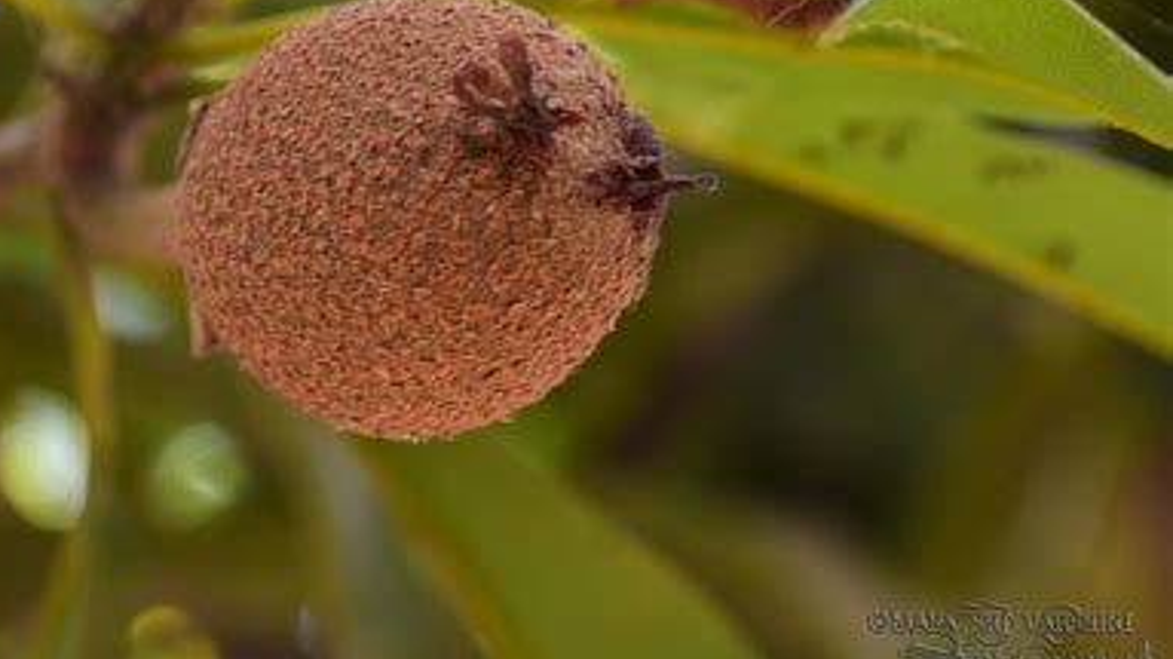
In terms of distance to the camera, which is greater: the point at <687, 262> or the sapota fruit @ <418, 213>? Answer in a sentence.
Checking the point at <687, 262> against the sapota fruit @ <418, 213>, the farther from the camera turns out to be the point at <687, 262>.

Determine whether the point at <497, 326> or the point at <145, 222> is closer to the camera. Answer in a sentence.
Of the point at <497, 326> and the point at <145, 222>, the lower depth value goes to the point at <497, 326>.

Between the sapota fruit @ <418, 213> and the point at <687, 262>, what's the distance? Answer in a sentence.
The distance separating the sapota fruit @ <418, 213> and the point at <687, 262> is roughly 29.9 centimeters.

Need depth of the point at <402, 375> from the camera. Answer in a sentence.
Measured from the camera, the point at <402, 375> is 30.2 centimeters away.

Now find how far the point at <497, 326> is from the point at <145, 222>. Answer in a sentence.
From the point at <145, 222> to the point at <497, 326> it is 8.5 centimeters.

